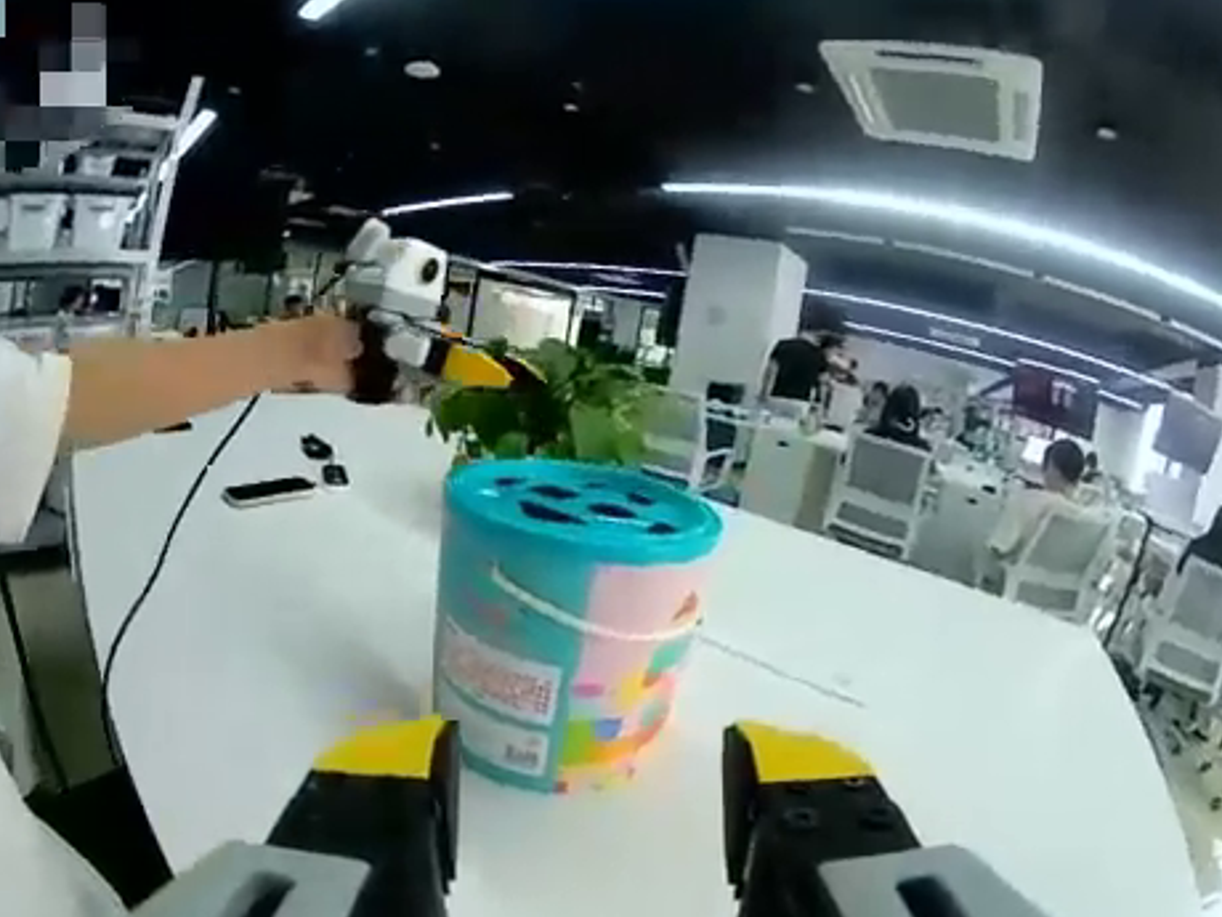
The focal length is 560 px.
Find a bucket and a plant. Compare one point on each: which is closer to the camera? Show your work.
Bucket: pixel (575, 564), depth ~ 31.5 cm
Plant: pixel (575, 413), depth ~ 76.8 cm
Comparison: 31.5 < 76.8
Closer to the camera: bucket
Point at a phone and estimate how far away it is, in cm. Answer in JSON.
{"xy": [280, 490], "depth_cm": 85.5}
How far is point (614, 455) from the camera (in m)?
0.80
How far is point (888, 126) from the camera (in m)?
2.03
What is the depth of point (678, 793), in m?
0.38
